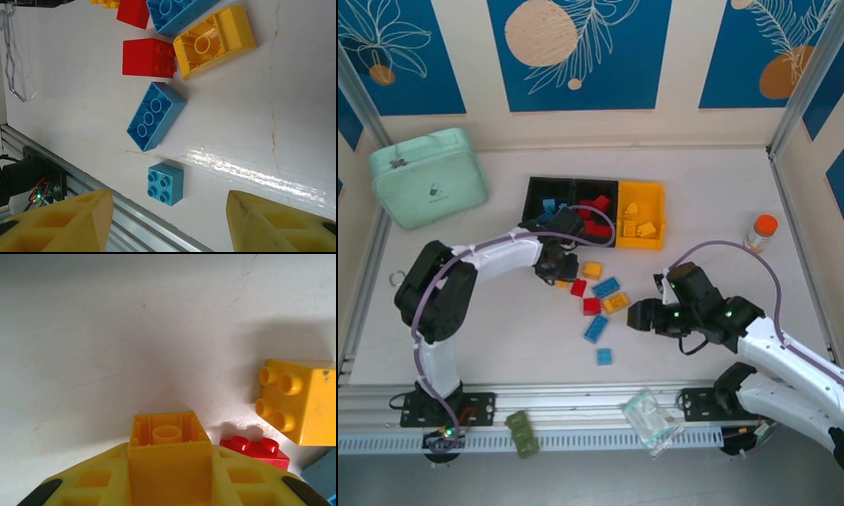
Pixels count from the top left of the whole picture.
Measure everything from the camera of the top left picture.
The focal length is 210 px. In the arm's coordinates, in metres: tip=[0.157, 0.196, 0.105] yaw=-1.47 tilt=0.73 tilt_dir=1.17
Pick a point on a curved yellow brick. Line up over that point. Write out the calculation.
Curved yellow brick: pixel (214, 42)
Spot straight below the gripper: (242, 154)
Offset right in the image ≈ -0.017 m
Offset up in the image ≈ 0.087 m
Image right, in the arm's axes = (cos(yaw), sin(yaw)) = (cos(-1.47), sin(-1.47)) = (0.101, -0.995)
Image up, in the arm's axes = (-sin(yaw), cos(yaw)) = (0.995, 0.101)
Move = offset right · image right + offset up · image up = -0.017 · (0.101, -0.995) + 0.087 · (0.995, 0.101) = (0.085, 0.026) m
New position = tip + move = (0.157, 0.196) + (0.085, 0.026) = (0.242, 0.222) m
Distance to move = √(0.085² + 0.026²) = 0.089 m
Lined up before moving (within 0.02 m)? 0.089 ≥ 0.02, so no
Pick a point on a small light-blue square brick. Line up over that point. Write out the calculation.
Small light-blue square brick: pixel (166, 182)
Spot straight below the gripper: (242, 154)
Offset right in the image ≈ -0.063 m
Offset up in the image ≈ -0.033 m
Image right, in the arm's axes = (cos(yaw), sin(yaw)) = (cos(-1.47), sin(-1.47)) = (0.101, -0.995)
Image up, in the arm's axes = (-sin(yaw), cos(yaw)) = (0.995, 0.101)
Move = offset right · image right + offset up · image up = -0.063 · (0.101, -0.995) + (-0.033) · (0.995, 0.101) = (-0.039, 0.059) m
New position = tip + move = (0.157, 0.196) + (-0.039, 0.059) = (0.118, 0.255) m
Distance to move = √((-0.039)² + 0.059²) = 0.071 m
Lined up before moving (within 0.02 m)? 0.071 ≥ 0.02, so no
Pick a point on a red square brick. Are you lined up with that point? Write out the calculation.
Red square brick: pixel (148, 58)
Spot straight below the gripper: (242, 154)
Offset right in the image ≈ -0.072 m
Offset up in the image ≈ 0.080 m
Image right, in the arm's axes = (cos(yaw), sin(yaw)) = (cos(-1.47), sin(-1.47)) = (0.101, -0.995)
Image up, in the arm's axes = (-sin(yaw), cos(yaw)) = (0.995, 0.101)
Move = offset right · image right + offset up · image up = -0.072 · (0.101, -0.995) + 0.080 · (0.995, 0.101) = (0.072, 0.080) m
New position = tip + move = (0.157, 0.196) + (0.072, 0.080) = (0.229, 0.276) m
Distance to move = √(0.072² + 0.080²) = 0.108 m
Lined up (within 0.02 m)? 0.108 ≥ 0.02, so no
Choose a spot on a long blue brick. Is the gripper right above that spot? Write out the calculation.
Long blue brick: pixel (156, 115)
Spot straight below the gripper: (242, 154)
Offset right in the image ≈ -0.075 m
Offset up in the image ≈ 0.030 m
Image right, in the arm's axes = (cos(yaw), sin(yaw)) = (cos(-1.47), sin(-1.47)) = (0.101, -0.995)
Image up, in the arm's axes = (-sin(yaw), cos(yaw)) = (0.995, 0.101)
Move = offset right · image right + offset up · image up = -0.075 · (0.101, -0.995) + 0.030 · (0.995, 0.101) = (0.022, 0.078) m
New position = tip + move = (0.157, 0.196) + (0.022, 0.078) = (0.179, 0.274) m
Distance to move = √(0.022² + 0.078²) = 0.081 m
Lined up (within 0.02 m)? 0.081 ≥ 0.02, so no
